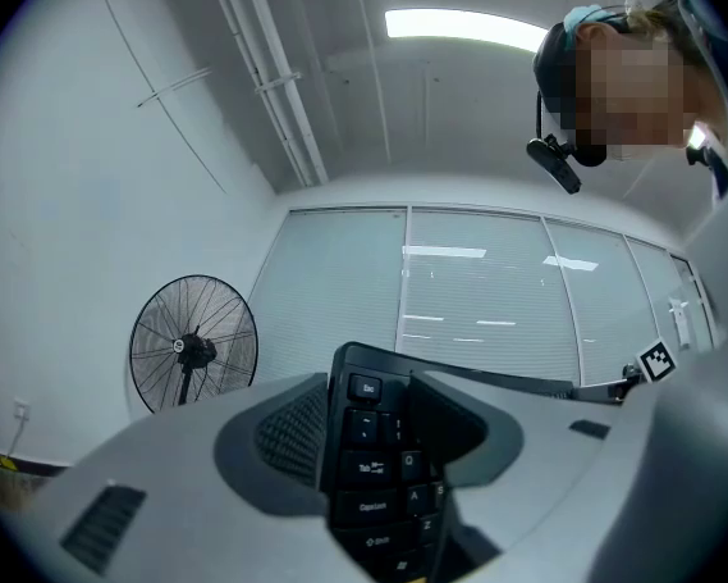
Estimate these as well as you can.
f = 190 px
From the camera's point of view, is the point at (291, 337) more than 0.71 m away? (Y/N)
Answer:
Y.
What's the distance from my viewpoint to the point at (430, 177)? Round it.
Answer:
About 1.4 m.
Estimate the true distance between the point at (430, 177) and the point at (439, 232). Round it.
Answer:
About 0.6 m.
So how far away from us is the point at (439, 232) in this picture? Round it.
Answer:
About 1.2 m.
quick check: the point at (270, 163) or the point at (344, 270) closer to cam?
Answer:
The point at (344, 270).
Depth estimate for the point at (485, 139), please. Round it.
Answer:
About 1.6 m.
how far between the point at (344, 270) and the point at (485, 139)
Round it.
Answer:
About 2.2 m.
How far is it from the point at (270, 163) over to the point at (355, 149)? Round it.
Answer:
About 0.9 m.
